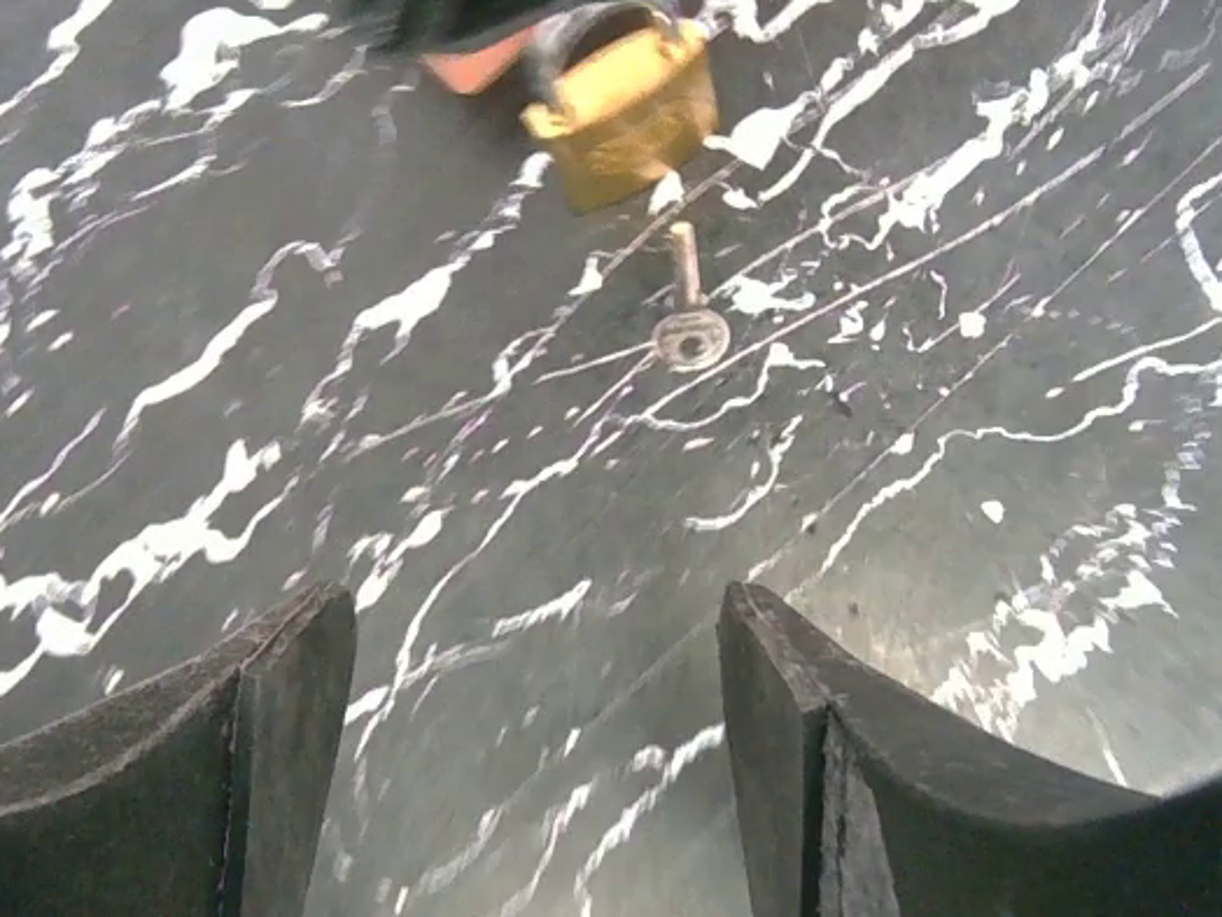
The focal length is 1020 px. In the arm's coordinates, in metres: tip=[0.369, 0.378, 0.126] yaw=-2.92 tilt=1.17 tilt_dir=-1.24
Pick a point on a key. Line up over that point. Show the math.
Key: pixel (682, 299)
Going straight down, the gripper lands at: (661, 677)
Gap right in the image: about 0.009 m
Gap up in the image: about 0.102 m
Image right, in the arm's axes = (cos(yaw), sin(yaw)) = (cos(-2.92), sin(-2.92)) = (-0.976, -0.220)
Image up, in the arm's axes = (-sin(yaw), cos(yaw)) = (0.220, -0.976)
Move = gap right * image right + gap up * image up = 0.009 * (-0.976, -0.220) + 0.102 * (0.220, -0.976) = (0.014, -0.102) m
Target = tip + move = (0.369, 0.378) + (0.014, -0.102) = (0.383, 0.276) m
Distance to move = sqrt(0.014^2 + (-0.102)^2) = 0.103 m
Lined up before the move (within 0.02 m)? 0.103 >= 0.02, so no
